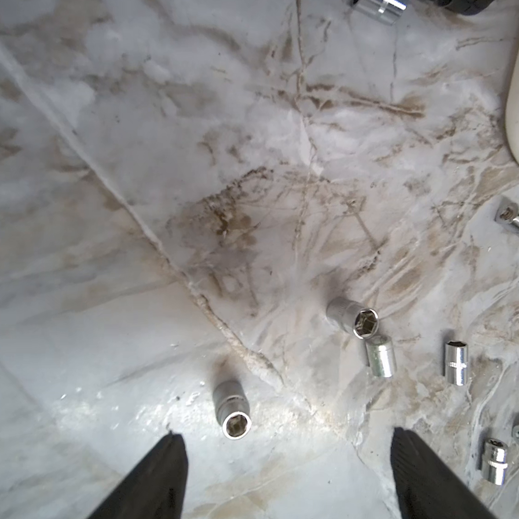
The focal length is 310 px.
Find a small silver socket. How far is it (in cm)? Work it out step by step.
Location: (357, 320)
Edges: (328, 305), (377, 329)
Apparent size = √((377 - 328)² + (329 - 305)²) = 55 px
Real size ≈ 3.0 cm
Depth = focal length × real size / apparent size = 310 × 3.0 / 55 = 16.9 cm
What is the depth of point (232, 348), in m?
0.165
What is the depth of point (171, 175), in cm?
14.8
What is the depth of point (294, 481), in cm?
18.5
